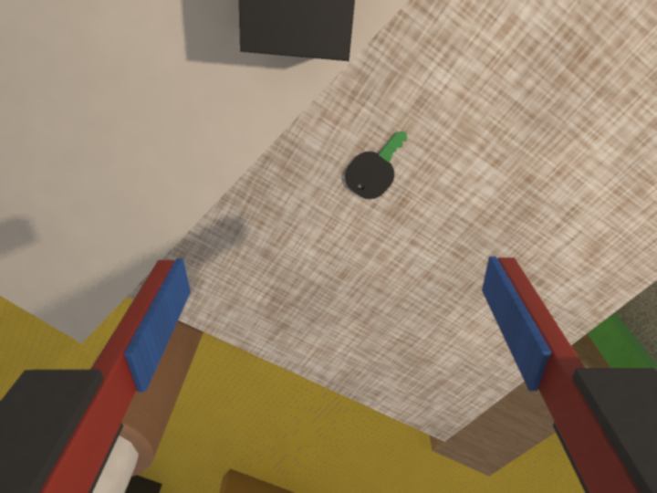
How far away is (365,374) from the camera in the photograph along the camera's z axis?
35.1cm

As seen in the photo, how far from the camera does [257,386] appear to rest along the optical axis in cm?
168.3

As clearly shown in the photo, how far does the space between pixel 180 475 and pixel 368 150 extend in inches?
86.77

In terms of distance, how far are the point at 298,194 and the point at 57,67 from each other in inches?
5.75

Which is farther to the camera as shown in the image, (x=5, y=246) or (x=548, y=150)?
(x=5, y=246)

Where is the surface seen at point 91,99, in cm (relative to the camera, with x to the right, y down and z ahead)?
(-13.1, -8.1, 24.1)

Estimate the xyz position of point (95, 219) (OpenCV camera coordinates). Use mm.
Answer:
(-150, -17, 282)

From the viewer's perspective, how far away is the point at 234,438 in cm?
186.1

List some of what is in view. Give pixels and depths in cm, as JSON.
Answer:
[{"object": "key", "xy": [374, 169], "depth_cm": 25.5}]

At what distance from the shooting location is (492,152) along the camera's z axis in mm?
251

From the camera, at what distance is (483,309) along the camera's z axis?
312mm

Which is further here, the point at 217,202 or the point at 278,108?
the point at 217,202

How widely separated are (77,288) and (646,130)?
1.228 ft

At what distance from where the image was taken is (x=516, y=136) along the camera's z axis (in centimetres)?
24.6

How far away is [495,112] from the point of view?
23.9 centimetres

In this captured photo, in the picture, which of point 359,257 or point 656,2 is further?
point 359,257

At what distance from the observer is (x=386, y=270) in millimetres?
297

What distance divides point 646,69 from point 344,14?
0.544 ft
